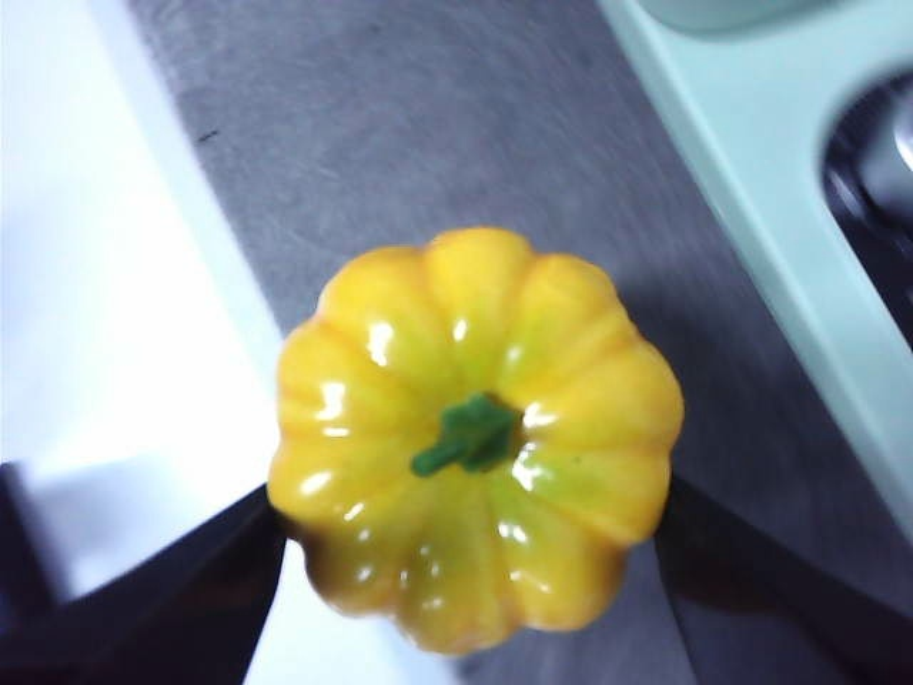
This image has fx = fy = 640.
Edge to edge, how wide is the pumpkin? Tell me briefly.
Just about 0.069 m.
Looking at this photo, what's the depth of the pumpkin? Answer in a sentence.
The pumpkin sits about 0.103 m away.
